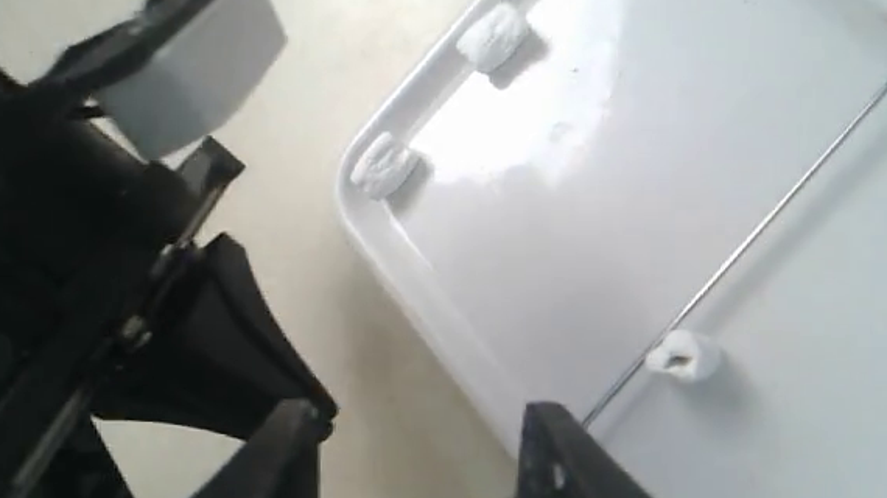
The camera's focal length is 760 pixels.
**Question:** Say whether the arm needs to shift left or right to align with the tray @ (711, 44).
**Answer:** To center on the tray, the arm must translate right.

**Question:** In the approach direction, what's the distance between the fingertips and the tray (millimetres)?
**Answer:** Ignoring sideways offset, the tray is ahead of the fingertips along the gripper's pointing direction by 182 millimetres.

